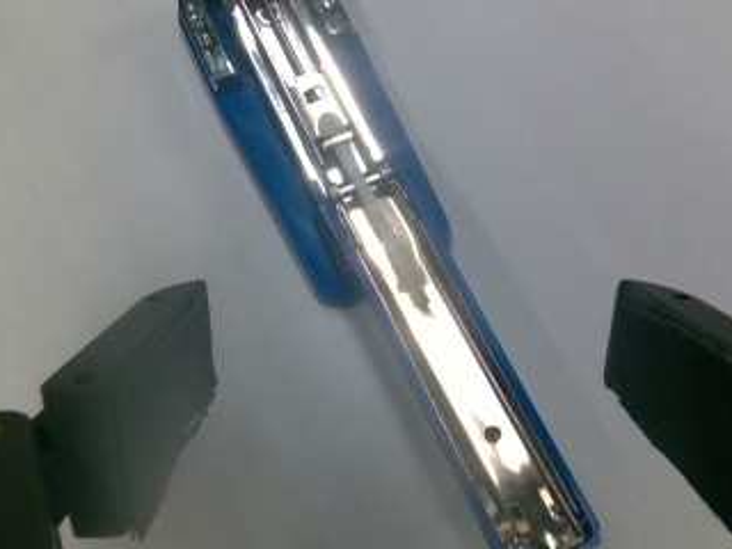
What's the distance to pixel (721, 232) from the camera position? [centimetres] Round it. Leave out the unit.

17

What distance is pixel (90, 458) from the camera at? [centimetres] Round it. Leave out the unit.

6

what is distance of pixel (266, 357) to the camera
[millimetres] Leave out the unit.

159

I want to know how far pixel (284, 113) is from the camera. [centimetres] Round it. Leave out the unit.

15

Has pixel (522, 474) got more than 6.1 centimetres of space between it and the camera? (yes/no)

yes

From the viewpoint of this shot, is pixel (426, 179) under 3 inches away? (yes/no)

no

